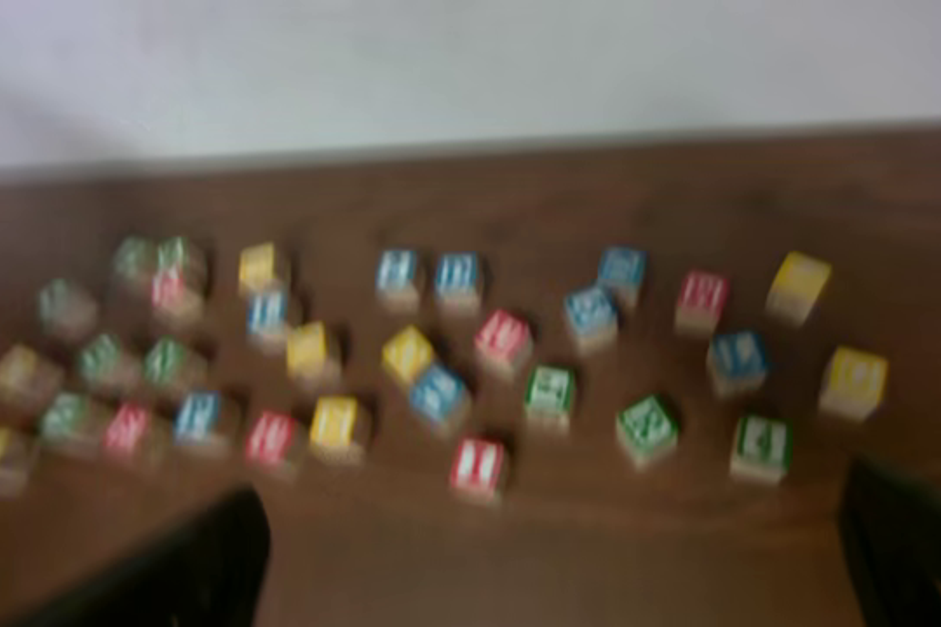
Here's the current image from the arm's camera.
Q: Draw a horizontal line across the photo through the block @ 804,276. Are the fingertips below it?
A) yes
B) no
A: A
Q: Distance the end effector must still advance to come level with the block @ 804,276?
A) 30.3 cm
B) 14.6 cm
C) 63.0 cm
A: A
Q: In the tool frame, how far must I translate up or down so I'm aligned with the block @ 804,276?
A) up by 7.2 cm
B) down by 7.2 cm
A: B
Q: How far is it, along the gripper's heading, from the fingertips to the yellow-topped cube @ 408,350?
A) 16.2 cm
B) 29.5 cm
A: B
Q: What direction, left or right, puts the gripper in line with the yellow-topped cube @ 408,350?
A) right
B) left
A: B
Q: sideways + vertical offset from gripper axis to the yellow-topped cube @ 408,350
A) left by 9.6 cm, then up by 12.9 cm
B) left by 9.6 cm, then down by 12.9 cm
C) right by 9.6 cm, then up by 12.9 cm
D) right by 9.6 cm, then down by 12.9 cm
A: B
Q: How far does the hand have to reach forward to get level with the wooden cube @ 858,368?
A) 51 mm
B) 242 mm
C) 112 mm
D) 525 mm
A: B
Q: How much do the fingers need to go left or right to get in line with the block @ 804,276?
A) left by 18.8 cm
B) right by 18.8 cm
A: B
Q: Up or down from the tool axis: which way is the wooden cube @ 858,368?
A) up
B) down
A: B
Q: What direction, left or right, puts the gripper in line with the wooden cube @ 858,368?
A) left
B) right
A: B
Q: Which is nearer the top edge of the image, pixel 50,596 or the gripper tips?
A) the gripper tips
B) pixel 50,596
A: A
